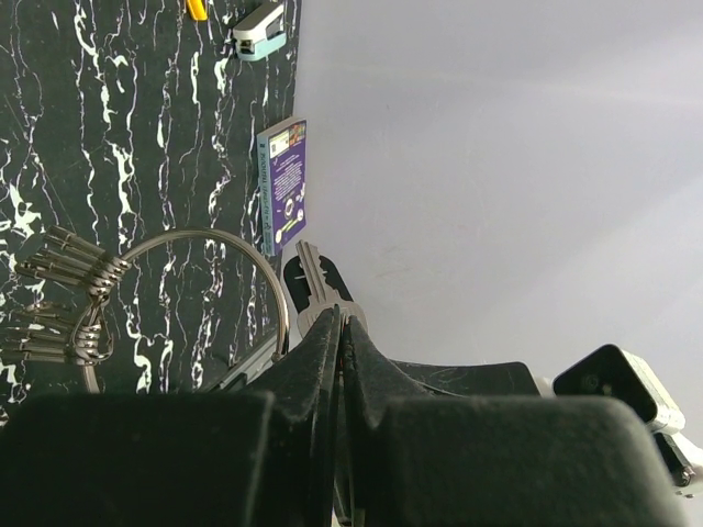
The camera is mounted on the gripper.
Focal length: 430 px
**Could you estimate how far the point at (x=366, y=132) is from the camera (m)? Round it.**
Around 0.74 meters.

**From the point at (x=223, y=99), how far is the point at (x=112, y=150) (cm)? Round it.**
Around 19 centimeters.

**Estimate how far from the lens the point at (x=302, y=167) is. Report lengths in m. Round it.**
Around 0.75 meters.

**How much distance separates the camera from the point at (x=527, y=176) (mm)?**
Around 690 millimeters.

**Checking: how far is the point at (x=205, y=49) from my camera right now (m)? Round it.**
Around 0.47 meters.

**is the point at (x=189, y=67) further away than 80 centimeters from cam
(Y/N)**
N.

